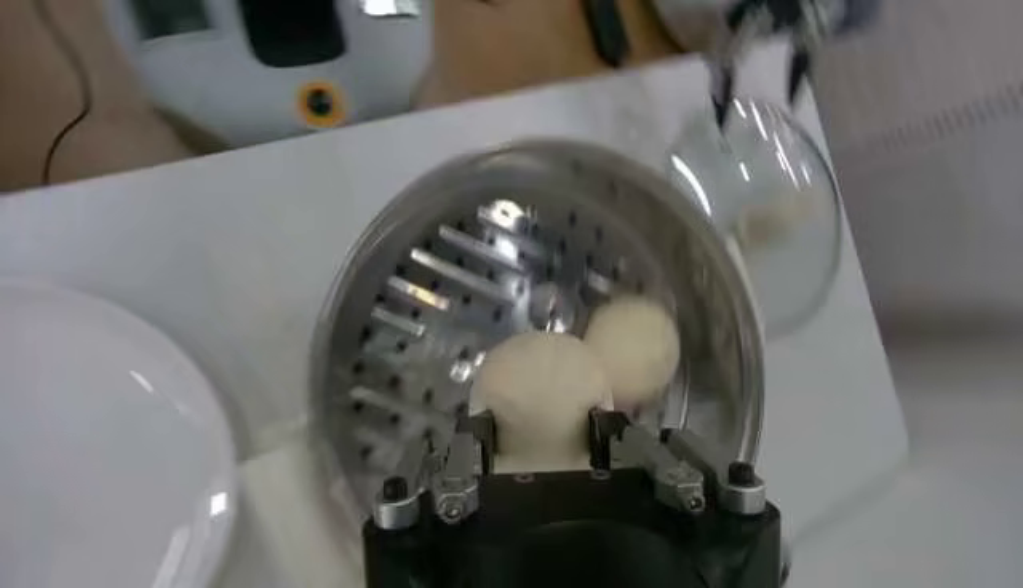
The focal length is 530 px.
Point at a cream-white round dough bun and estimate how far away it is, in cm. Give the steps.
Pixel: (630, 337)
Edge pixels: (614, 299), (658, 393)
Span in pixels = √((658 - 614)² + (393 - 299)²) = 104 px
Actual span ≈ 7.6 cm
Distance from the camera = focal length × actual span / span in pixels = 530 × 7.6 / 104 = 38.7 cm
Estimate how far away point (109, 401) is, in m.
0.40
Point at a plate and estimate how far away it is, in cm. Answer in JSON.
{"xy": [119, 497], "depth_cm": 40.6}
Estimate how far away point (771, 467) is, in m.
0.65
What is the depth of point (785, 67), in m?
0.68
